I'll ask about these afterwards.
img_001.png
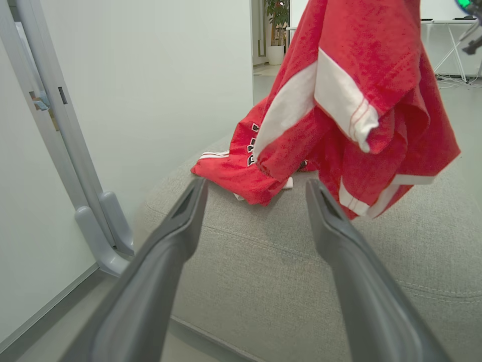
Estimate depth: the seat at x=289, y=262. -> Around 298 mm
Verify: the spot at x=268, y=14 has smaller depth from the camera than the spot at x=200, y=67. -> Nope
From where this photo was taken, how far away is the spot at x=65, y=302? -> Around 617 mm
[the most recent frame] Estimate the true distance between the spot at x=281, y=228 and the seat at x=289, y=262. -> Around 43 mm
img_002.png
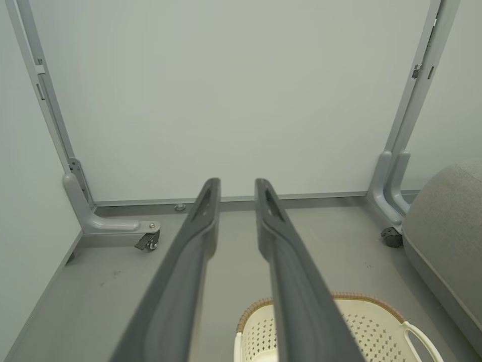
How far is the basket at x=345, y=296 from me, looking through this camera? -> Around 464 mm
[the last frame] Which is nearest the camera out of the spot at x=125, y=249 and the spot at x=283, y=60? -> The spot at x=283, y=60
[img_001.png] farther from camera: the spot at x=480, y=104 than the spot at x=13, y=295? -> Yep
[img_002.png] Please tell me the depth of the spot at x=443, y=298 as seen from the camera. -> Around 544 mm
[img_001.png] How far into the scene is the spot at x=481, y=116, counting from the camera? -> Around 1784 mm
